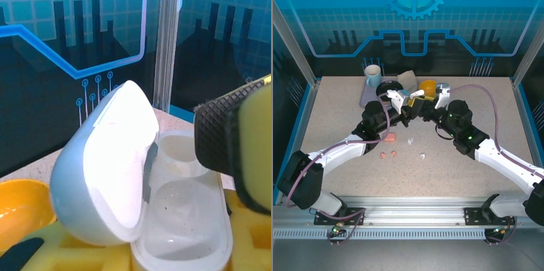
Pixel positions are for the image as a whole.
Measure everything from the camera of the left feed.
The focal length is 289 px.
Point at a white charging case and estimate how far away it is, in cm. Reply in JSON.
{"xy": [183, 221], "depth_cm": 6.6}
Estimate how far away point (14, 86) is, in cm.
49.2
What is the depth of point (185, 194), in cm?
7.1
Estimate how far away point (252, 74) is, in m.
0.696
